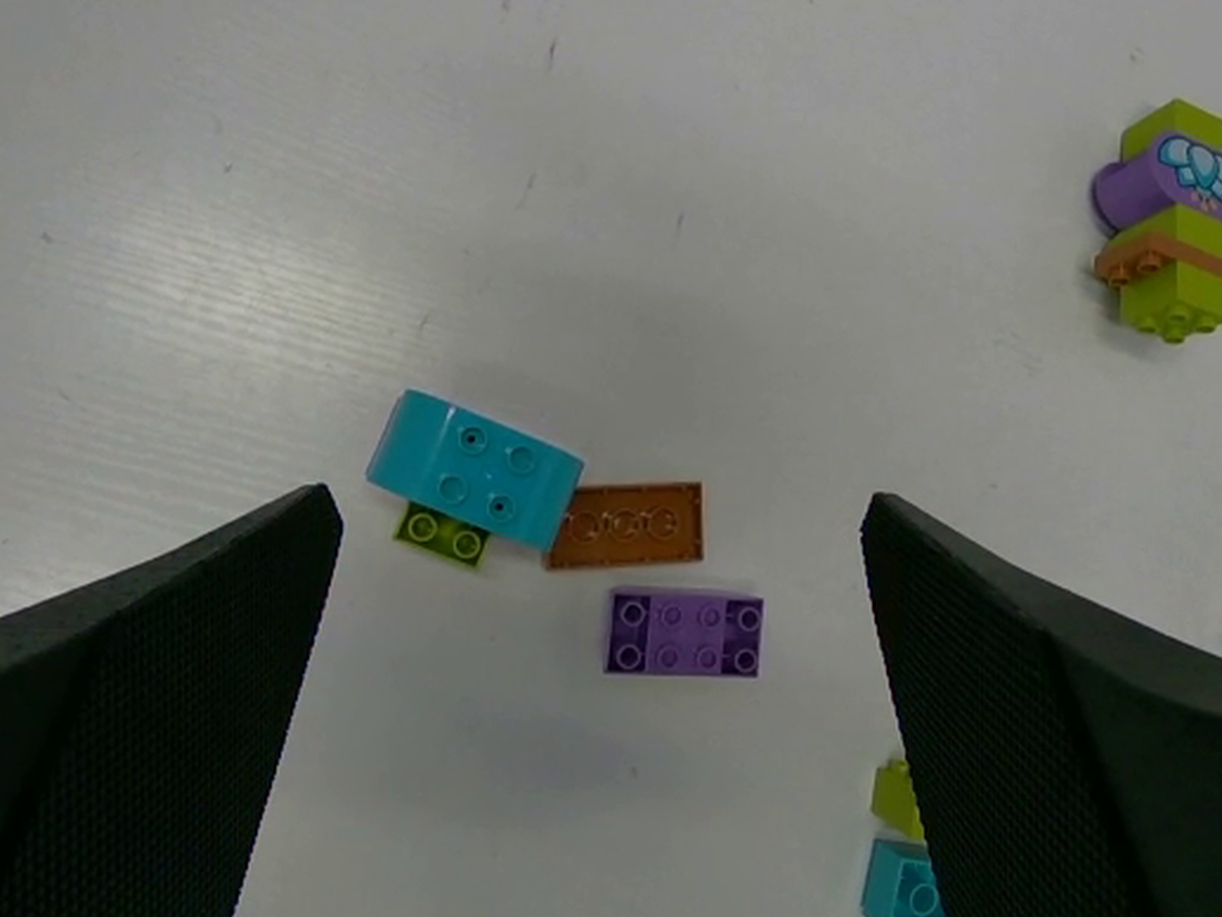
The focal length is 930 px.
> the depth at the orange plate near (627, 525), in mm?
366 mm
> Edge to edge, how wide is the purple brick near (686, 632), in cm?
3 cm
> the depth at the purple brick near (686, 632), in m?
0.36 m
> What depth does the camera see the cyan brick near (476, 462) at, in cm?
28 cm
